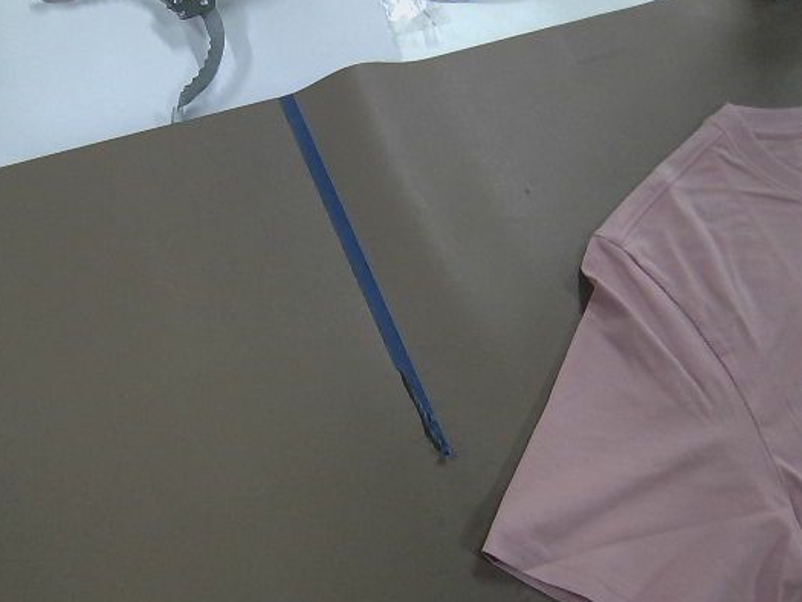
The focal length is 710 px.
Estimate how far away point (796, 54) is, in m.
0.508
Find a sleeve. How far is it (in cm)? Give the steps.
Position in the image: (639, 514)
Endpoints: (541, 420), (783, 505)
Apparent size = √((783 − 541)² + (505 − 420)²) = 256 px
Actual size ≈ 13.9 cm
Distance = focal length × actual size / apparent size = 710 × 13.9 / 256 = 38.6 cm
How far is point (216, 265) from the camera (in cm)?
41.5
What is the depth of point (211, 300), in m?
0.407
